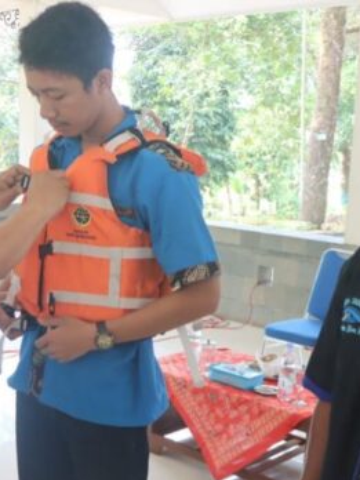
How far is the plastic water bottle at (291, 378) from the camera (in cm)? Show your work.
Endpoints: (289, 344), (291, 404)
True size ≈ 26.2 cm
Apparent size = √((291 - 289)² + (404 - 344)²) = 60 px
Focal length ≈ 710 px
Depth = focal length · true size / apparent size = 710 · 26.2 / 60 = 310.0 cm
